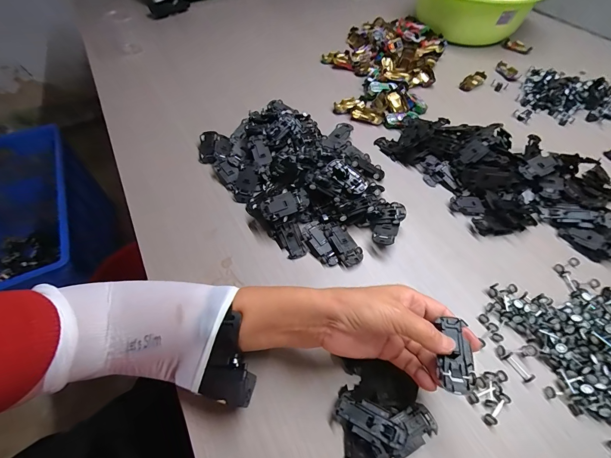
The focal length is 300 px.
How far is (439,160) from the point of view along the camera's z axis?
487 mm

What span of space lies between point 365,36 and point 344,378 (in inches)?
30.55

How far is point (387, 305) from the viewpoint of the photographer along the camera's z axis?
0.860 ft

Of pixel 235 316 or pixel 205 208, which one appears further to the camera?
pixel 205 208

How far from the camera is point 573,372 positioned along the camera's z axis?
310mm

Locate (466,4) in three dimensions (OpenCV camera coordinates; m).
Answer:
(0.367, -0.514, 0.696)

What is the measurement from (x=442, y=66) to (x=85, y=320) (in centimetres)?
81.8

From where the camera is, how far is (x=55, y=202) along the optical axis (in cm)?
125.0

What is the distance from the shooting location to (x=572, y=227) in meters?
0.42

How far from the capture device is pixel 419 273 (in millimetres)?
397

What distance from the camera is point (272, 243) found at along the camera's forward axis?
1.367ft

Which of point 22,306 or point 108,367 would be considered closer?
point 22,306

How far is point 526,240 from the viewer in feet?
1.38

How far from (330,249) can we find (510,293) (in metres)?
0.22

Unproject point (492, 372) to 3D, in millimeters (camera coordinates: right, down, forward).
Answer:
(193, 147, 313)

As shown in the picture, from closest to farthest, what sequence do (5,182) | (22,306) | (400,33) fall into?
(22,306) → (400,33) → (5,182)

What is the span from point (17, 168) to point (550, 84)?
1.67 m

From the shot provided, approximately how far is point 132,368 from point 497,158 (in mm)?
527

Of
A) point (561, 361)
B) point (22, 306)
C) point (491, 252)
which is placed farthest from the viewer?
point (491, 252)

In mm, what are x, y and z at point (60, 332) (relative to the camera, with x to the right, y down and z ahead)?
(-201, 85, 250)

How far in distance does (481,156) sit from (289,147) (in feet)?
0.95

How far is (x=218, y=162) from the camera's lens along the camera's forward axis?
1.606 feet

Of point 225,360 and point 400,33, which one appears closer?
point 225,360
